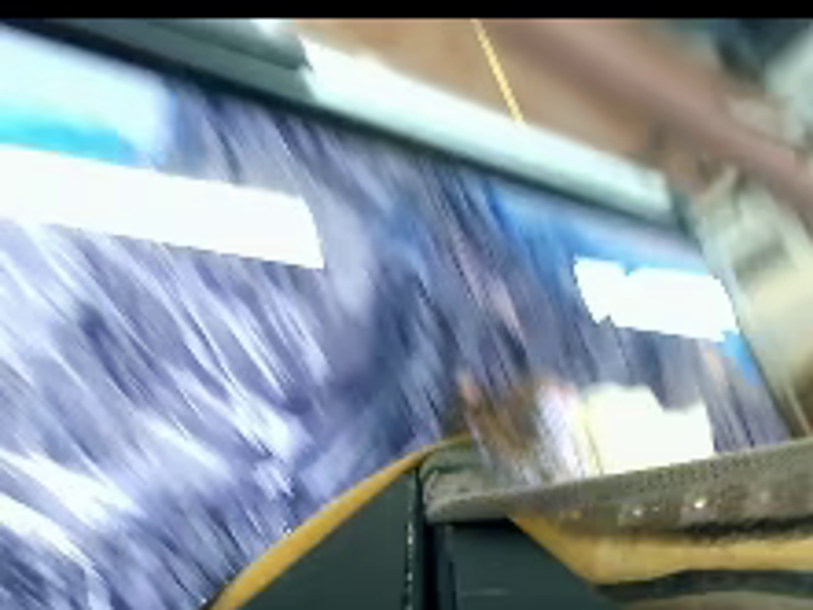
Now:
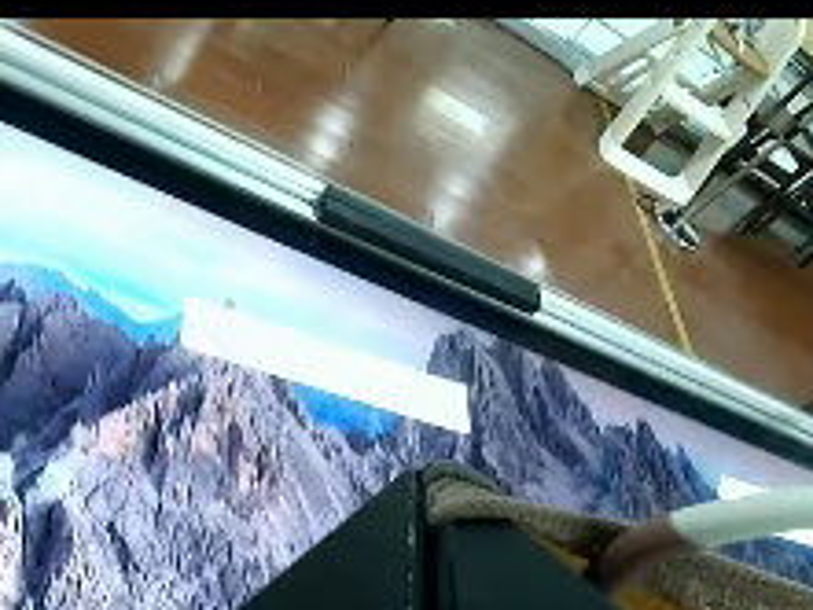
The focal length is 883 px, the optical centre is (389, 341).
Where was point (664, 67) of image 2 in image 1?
out of view
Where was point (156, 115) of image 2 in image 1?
out of view
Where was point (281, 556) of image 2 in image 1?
[2, 412]
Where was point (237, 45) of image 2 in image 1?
out of view
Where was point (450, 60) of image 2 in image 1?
out of view
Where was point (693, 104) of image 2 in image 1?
out of view
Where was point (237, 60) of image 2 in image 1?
out of view
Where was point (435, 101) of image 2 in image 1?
out of view
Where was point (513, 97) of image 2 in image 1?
out of view
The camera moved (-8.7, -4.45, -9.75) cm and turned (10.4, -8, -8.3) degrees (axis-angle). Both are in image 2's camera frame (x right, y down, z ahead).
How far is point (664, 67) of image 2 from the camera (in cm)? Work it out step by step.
Match in image 1: out of view, so can't triangulate
Estimated depth ~ 327.5 cm
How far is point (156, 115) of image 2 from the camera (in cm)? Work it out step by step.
Match in image 1: out of view, so can't triangulate
Estimated depth ~ 82.5 cm
